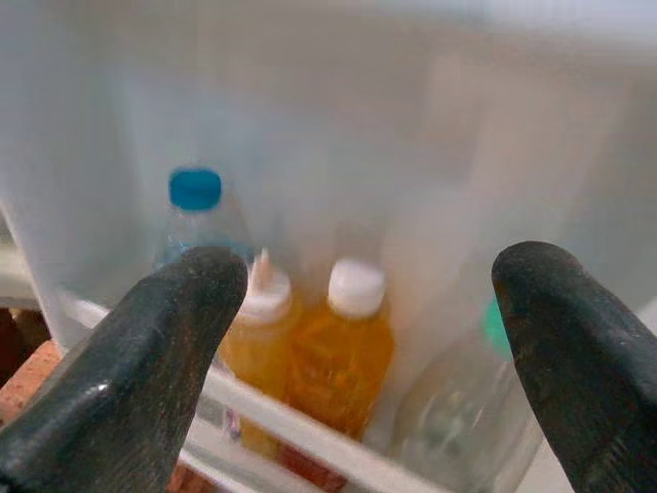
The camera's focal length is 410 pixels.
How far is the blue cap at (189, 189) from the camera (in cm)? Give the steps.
True span ≈ 3.0 cm
Edges: (169, 189), (221, 189)
Apparent span = 221 - 169 = 52 px
Depth = focal length * true span / apparent span = 410 * 3.0 / 52 = 23.7 cm
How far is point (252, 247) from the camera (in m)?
0.277
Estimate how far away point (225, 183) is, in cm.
26.1
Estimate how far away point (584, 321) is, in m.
0.068
